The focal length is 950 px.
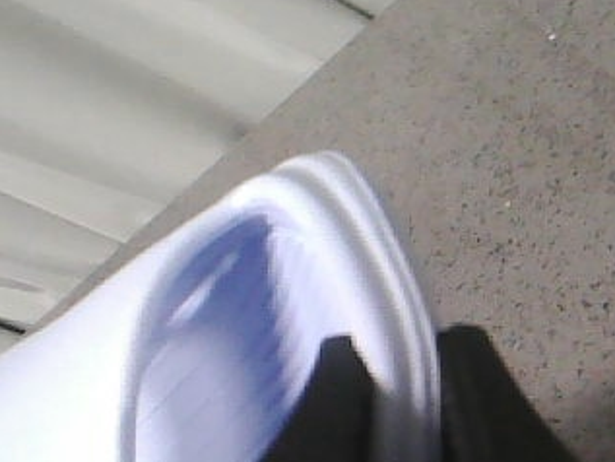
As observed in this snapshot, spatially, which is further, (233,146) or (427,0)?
(233,146)

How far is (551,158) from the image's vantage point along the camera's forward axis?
0.46 metres

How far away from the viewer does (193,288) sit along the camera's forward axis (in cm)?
17.5

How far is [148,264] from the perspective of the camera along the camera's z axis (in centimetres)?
17.8

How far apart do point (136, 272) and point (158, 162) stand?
2.228 feet

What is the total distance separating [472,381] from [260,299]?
80 millimetres

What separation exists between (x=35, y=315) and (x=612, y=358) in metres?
0.84

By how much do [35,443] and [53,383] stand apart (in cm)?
1.1

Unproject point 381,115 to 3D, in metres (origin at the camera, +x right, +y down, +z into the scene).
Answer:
(0.048, -0.076, 0.624)

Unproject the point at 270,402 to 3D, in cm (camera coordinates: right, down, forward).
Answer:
(-0.6, 3.0, 17.2)

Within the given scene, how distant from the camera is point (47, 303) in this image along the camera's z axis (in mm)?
1086

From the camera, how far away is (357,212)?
0.13m

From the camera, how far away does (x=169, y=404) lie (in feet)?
0.59

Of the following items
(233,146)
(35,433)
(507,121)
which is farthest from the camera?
(233,146)

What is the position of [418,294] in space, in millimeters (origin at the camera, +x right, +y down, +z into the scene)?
(13, 8, 114)

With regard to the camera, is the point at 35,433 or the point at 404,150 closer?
the point at 35,433

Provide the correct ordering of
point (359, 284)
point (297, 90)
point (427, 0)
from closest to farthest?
point (359, 284), point (427, 0), point (297, 90)

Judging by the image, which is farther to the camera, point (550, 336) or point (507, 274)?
point (507, 274)

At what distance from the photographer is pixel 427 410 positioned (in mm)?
96

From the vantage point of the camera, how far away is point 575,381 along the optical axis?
0.40 meters

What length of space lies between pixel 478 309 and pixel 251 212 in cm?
32.4

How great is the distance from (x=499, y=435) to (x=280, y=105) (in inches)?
27.55

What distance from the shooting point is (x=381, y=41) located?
66.4 cm
